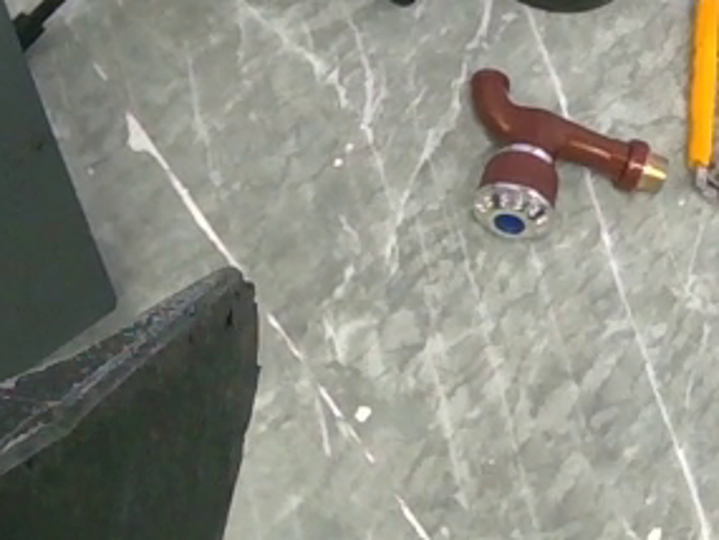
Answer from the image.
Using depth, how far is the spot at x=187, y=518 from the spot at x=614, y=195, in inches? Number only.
17.8
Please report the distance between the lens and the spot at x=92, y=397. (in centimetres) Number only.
10.4
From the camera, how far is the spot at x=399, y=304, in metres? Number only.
0.510
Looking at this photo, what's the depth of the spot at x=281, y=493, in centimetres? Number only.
47.2
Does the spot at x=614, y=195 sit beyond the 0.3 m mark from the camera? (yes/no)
Yes.
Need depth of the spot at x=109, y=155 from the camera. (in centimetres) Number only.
51.4
